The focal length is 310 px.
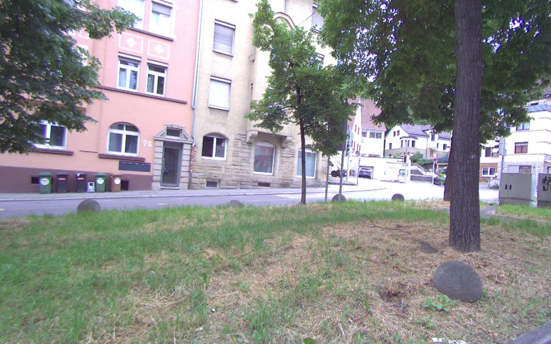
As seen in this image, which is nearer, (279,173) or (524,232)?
(524,232)

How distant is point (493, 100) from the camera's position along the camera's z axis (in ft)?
37.2

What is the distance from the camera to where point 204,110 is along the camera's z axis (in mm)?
18039

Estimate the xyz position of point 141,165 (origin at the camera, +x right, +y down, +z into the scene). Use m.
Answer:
(-7.13, -0.32, 16.40)

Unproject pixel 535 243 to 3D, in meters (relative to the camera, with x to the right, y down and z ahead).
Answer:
(4.71, 1.25, 5.54)

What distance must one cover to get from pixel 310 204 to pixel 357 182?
1889 centimetres

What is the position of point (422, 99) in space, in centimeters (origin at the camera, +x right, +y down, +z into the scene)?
(334, -159, 697)

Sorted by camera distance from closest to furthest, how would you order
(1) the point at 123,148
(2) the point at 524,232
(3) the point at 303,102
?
(2) the point at 524,232 < (3) the point at 303,102 < (1) the point at 123,148

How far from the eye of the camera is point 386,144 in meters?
77.5

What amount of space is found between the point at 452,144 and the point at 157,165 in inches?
590

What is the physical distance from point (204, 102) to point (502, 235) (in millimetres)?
15616

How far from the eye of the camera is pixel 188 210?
25.1 ft

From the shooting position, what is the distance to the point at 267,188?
1864 centimetres

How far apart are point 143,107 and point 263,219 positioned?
1284 cm

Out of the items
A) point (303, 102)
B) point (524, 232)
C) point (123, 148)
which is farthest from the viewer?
point (123, 148)

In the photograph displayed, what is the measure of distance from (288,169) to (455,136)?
16162 mm

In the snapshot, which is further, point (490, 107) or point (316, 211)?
point (490, 107)

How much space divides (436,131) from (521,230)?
690 centimetres

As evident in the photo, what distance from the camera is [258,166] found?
20339 millimetres

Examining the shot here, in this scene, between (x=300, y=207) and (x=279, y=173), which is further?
(x=279, y=173)

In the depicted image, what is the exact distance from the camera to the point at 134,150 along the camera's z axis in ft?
53.7

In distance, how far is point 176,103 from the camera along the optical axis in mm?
17232

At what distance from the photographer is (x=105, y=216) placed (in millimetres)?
6378
